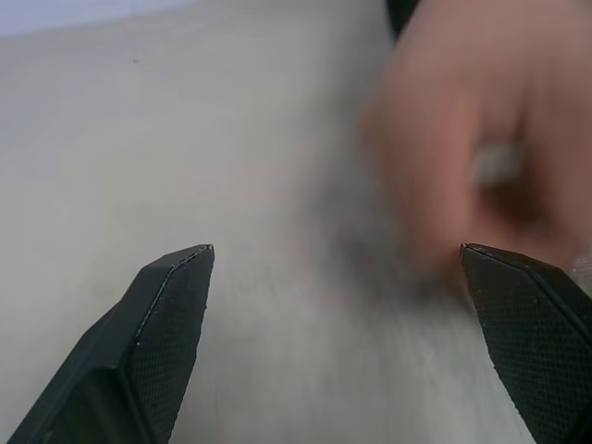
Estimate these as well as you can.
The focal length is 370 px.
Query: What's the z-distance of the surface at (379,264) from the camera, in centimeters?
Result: 18.0 cm
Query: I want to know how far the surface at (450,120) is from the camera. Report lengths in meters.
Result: 0.108 m
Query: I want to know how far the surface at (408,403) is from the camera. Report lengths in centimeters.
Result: 13.7 cm
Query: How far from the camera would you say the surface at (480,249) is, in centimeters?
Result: 9.3 cm
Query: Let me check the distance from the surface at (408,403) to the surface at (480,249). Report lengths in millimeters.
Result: 76 mm
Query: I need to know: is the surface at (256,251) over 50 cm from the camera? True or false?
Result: false
